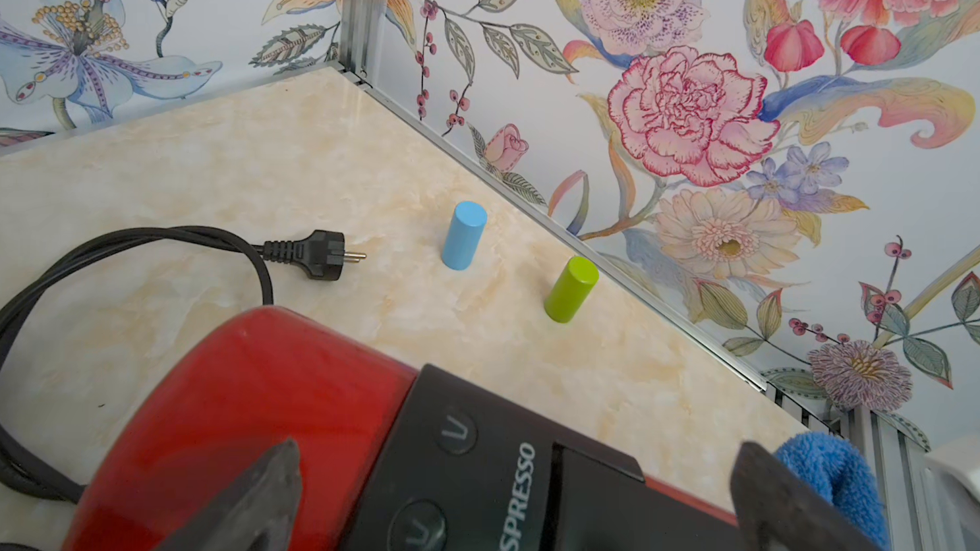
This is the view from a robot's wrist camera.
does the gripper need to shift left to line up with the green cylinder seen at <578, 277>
no
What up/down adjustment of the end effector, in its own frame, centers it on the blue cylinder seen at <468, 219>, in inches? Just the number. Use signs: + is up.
-3.3
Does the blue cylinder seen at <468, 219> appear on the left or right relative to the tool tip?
left
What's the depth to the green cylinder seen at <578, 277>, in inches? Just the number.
15.1
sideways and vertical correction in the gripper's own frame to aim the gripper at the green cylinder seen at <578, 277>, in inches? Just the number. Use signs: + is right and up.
(2.1, -5.0)
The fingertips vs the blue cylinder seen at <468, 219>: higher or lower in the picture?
lower
